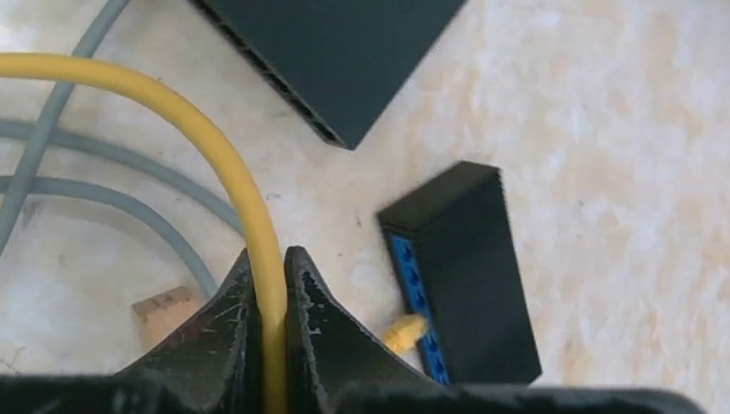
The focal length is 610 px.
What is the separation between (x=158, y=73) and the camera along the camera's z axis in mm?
243

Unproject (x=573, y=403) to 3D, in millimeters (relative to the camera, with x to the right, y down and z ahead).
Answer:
(11, 11, 35)

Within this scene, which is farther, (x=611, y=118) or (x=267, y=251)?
(x=611, y=118)

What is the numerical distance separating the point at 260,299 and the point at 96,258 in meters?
0.167

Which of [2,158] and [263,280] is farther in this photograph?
[2,158]

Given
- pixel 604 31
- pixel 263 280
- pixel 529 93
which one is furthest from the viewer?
pixel 604 31

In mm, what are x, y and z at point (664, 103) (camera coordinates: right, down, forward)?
(210, -74, 451)

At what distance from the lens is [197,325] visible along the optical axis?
93 mm

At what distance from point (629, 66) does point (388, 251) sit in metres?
0.218

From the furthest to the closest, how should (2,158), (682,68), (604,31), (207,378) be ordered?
1. (682,68)
2. (604,31)
3. (2,158)
4. (207,378)

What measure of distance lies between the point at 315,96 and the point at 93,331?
13.8 cm

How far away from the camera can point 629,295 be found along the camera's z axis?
472 millimetres

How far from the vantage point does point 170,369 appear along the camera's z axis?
0.076 metres

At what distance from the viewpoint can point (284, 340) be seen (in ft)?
0.331

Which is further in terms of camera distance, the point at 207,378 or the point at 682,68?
the point at 682,68

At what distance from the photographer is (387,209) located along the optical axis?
0.321m

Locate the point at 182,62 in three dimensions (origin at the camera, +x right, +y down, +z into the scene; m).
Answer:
(-0.077, -0.061, 0.248)

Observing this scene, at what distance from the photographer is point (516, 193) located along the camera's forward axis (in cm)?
38.2

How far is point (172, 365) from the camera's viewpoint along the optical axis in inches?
3.05

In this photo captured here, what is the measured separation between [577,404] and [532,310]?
0.392 m

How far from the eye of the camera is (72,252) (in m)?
0.237

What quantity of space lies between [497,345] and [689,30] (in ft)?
0.894

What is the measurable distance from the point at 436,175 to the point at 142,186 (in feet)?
0.528
